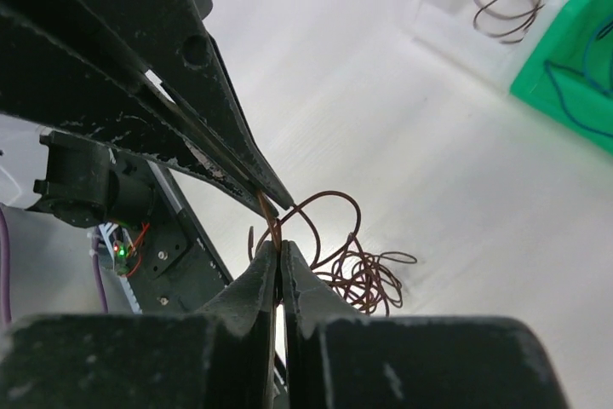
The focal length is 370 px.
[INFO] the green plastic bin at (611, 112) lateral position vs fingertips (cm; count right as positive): +22
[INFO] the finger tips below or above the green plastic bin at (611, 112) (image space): below
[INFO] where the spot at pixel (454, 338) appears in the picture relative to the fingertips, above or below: below
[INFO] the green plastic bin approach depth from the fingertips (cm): 12
